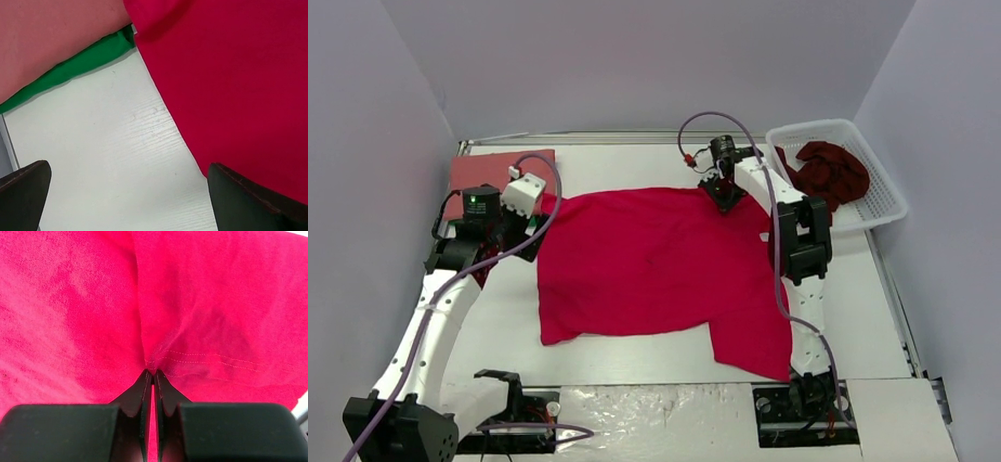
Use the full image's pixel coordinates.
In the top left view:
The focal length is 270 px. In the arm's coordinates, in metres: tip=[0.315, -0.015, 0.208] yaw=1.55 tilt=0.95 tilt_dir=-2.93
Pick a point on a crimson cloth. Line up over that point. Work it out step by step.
Crimson cloth: pixel (267, 69)
Going straight down, the gripper lands at: (183, 154)
Gap right in the picture ~ 0.093 m
Gap up in the picture ~ 0.094 m
Picture right, in the arm's axes = (cos(yaw), sin(yaw)) = (cos(1.55), sin(1.55)) = (0.021, 1.000)
Picture up, in the arm's axes = (-sin(yaw), cos(yaw)) = (-1.000, 0.021)
Move = gap right * picture right + gap up * picture up = 0.093 * (0.021, 1.000) + 0.094 * (-1.000, 0.021) = (-0.092, 0.095) m
New position = tip + move = (0.315, -0.015) + (-0.092, 0.095) = (0.223, 0.080) m
Length of the move = sqrt((-0.092)**2 + 0.095**2) = 0.132 m
Lined up to begin with (within 0.02 m)? 0.132 >= 0.02, so no
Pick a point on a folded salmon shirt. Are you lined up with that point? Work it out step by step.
Folded salmon shirt: pixel (22, 26)
Going straight down, the gripper lands at: (183, 154)
Gap right in the picture ~ -0.195 m
Gap up in the picture ~ 0.162 m
Picture right, in the arm's axes = (cos(yaw), sin(yaw)) = (cos(1.55), sin(1.55)) = (0.021, 1.000)
Picture up, in the arm's axes = (-sin(yaw), cos(yaw)) = (-1.000, 0.021)
Move = gap right * picture right + gap up * picture up = -0.195 * (0.021, 1.000) + 0.162 * (-1.000, 0.021) = (-0.166, -0.192) m
New position = tip + move = (0.315, -0.015) + (-0.166, -0.192) = (0.149, -0.207) m
Length of the move = sqrt((-0.166)**2 + (-0.192)**2) = 0.254 m
Lined up (within 0.02 m)? 0.254 >= 0.02, so no
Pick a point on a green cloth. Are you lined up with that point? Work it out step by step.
Green cloth: pixel (78, 66)
Going straight down, the gripper lands at: (183, 154)
Gap right in the picture ~ -0.132 m
Gap up in the picture ~ 0.113 m
Picture right, in the arm's axes = (cos(yaw), sin(yaw)) = (cos(1.55), sin(1.55)) = (0.021, 1.000)
Picture up, in the arm's axes = (-sin(yaw), cos(yaw)) = (-1.000, 0.021)
Move = gap right * picture right + gap up * picture up = -0.132 * (0.021, 1.000) + 0.113 * (-1.000, 0.021) = (-0.116, -0.130) m
New position = tip + move = (0.315, -0.015) + (-0.116, -0.130) = (0.199, -0.145) m
Length of the move = sqrt((-0.116)**2 + (-0.130)**2) = 0.174 m
Lined up (within 0.02 m)? 0.174 >= 0.02, so no
